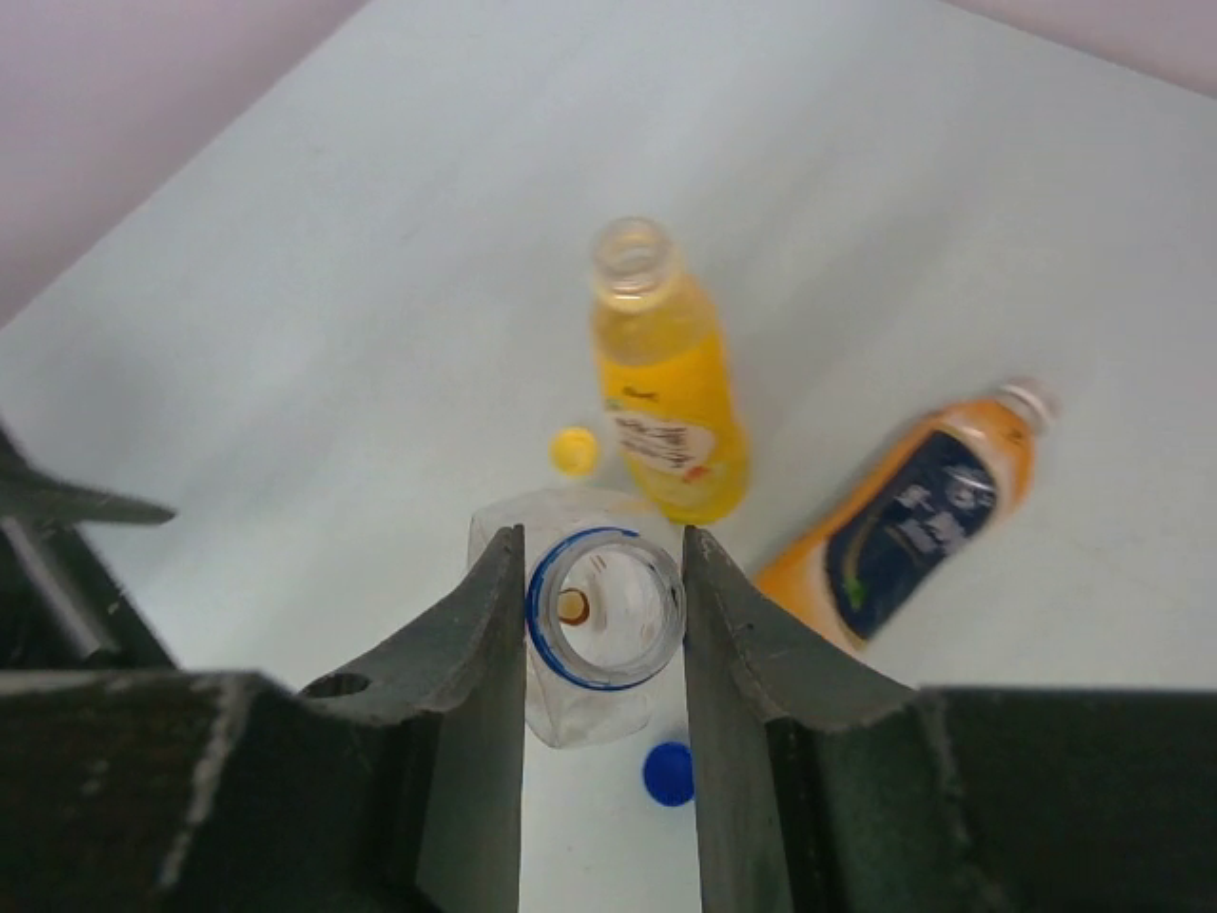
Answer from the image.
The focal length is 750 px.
Using clock directions with 12 straight ahead, is the white cap near (1023,394) nearer 3 o'clock or 9 o'clock for someone behind the camera facing the same way?
(A) 9 o'clock
(B) 3 o'clock
(B)
To widen the gap between the yellow bottle near (660,352) and the white cap near (1023,394) by nudging only the white cap near (1023,394), which side of the white cap near (1023,394) do you touch, right or left, in the camera's view?
(A) right
(B) left
(B)
